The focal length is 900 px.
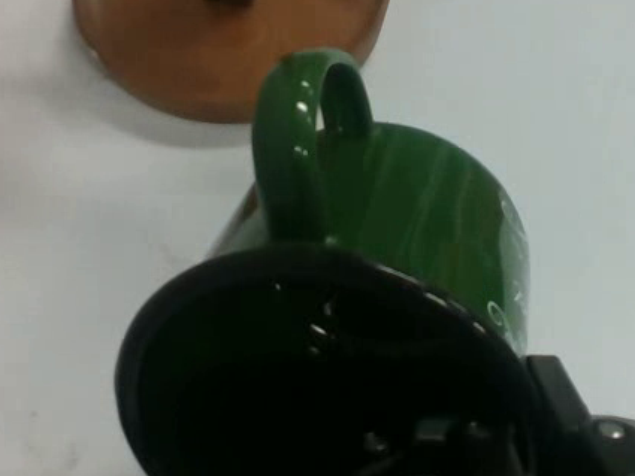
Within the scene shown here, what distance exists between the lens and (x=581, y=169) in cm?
39.1

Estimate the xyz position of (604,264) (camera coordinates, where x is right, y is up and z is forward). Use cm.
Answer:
(11.8, -1.1, 36.8)

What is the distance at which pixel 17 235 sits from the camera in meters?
0.40

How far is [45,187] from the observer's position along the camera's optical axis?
0.41 metres

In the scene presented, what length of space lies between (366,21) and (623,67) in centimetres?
12.1

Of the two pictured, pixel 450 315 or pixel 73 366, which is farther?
pixel 73 366

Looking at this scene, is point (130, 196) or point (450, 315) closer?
point (450, 315)

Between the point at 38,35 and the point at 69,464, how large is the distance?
215 millimetres

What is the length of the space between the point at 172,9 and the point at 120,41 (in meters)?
0.03

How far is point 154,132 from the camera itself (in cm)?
41.6

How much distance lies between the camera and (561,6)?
43.5 centimetres

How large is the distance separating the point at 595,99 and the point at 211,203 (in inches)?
7.07

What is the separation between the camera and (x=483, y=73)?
1.376 feet

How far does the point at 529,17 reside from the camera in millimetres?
433

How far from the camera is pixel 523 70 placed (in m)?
0.42

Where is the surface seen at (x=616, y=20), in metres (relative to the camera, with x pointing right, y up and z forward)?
(0.143, 0.105, 0.428)

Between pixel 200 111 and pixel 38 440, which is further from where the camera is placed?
pixel 200 111

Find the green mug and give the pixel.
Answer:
(393, 229)
